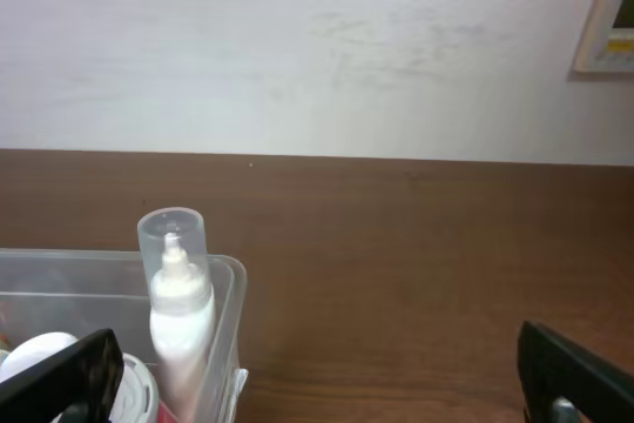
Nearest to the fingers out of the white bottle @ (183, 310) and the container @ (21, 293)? white bottle
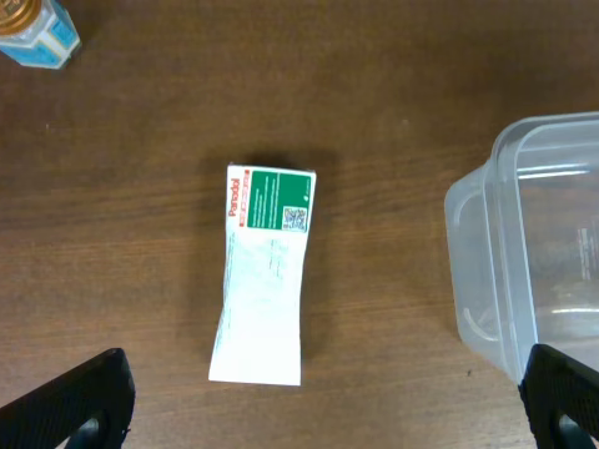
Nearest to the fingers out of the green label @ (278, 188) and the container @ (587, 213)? green label
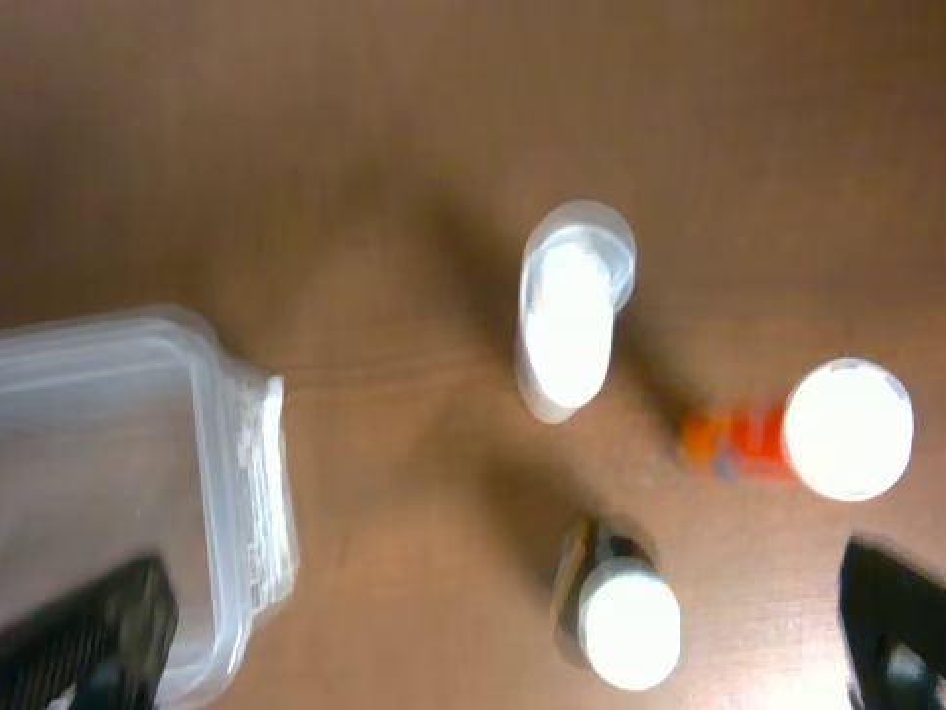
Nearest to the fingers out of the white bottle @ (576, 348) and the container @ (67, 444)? white bottle
